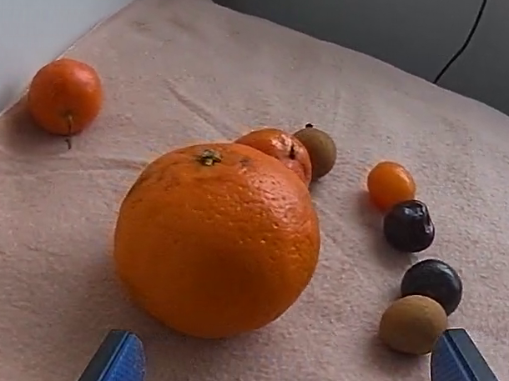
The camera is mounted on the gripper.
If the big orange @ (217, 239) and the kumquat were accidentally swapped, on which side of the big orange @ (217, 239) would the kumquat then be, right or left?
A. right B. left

B

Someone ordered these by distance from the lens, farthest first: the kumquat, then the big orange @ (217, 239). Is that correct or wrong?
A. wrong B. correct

B

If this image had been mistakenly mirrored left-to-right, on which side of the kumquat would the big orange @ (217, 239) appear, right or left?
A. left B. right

B

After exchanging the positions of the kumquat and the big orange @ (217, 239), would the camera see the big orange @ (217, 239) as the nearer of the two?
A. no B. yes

A

